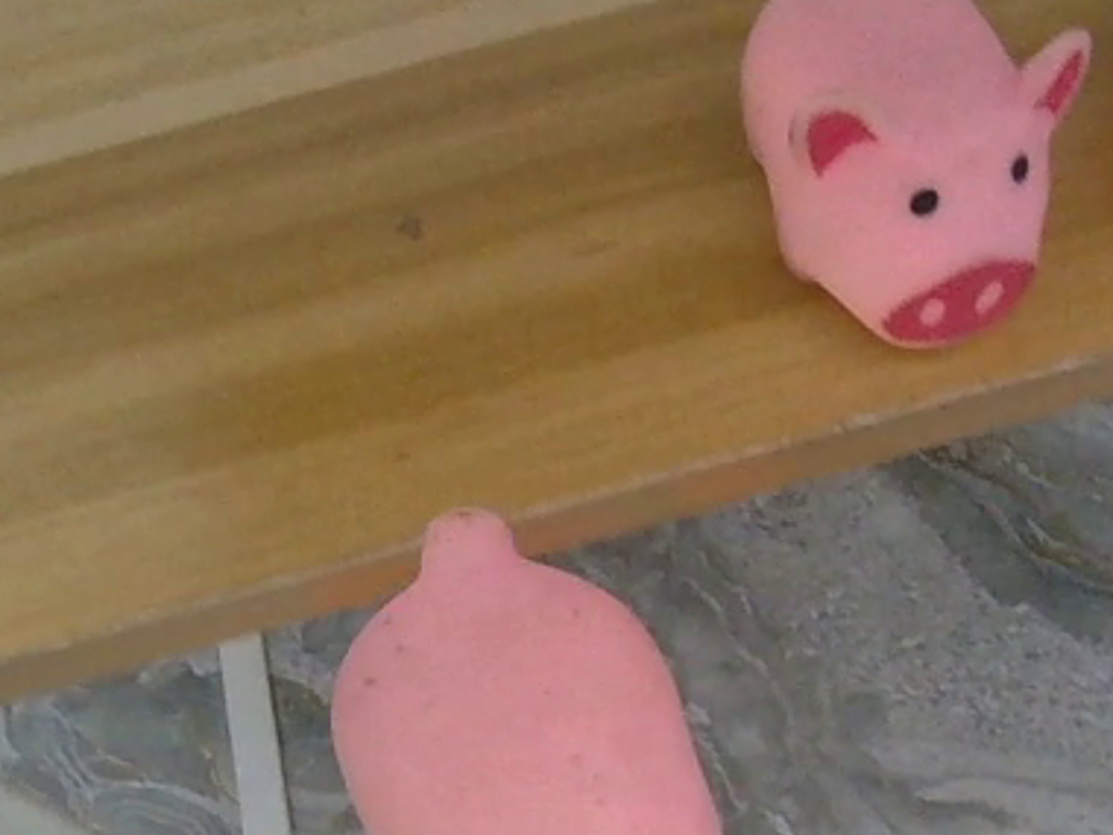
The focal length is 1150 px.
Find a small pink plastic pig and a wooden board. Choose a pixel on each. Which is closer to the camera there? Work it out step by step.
Small pink plastic pig: at (897, 127), depth ≈ 11.9 cm
Wooden board: at (156, 391), depth ≈ 14.6 cm
Compare the depths: 11.9 < 14.6
Closer: small pink plastic pig
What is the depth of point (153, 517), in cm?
13.8
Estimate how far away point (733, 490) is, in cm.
14.0
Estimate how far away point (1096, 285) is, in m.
0.138
